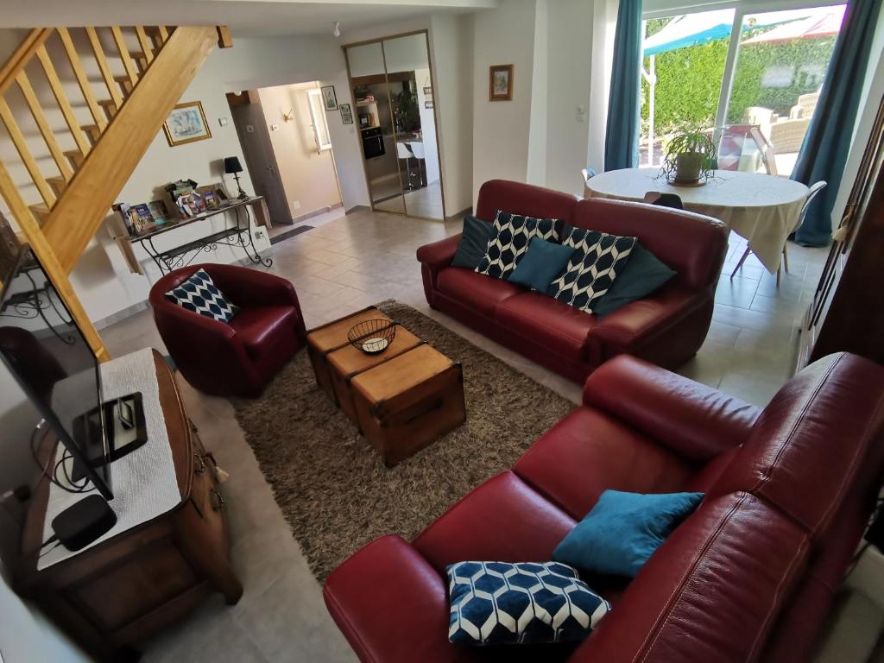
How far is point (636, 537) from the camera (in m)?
1.189
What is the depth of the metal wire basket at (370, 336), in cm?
261.3
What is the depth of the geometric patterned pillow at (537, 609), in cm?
97.3
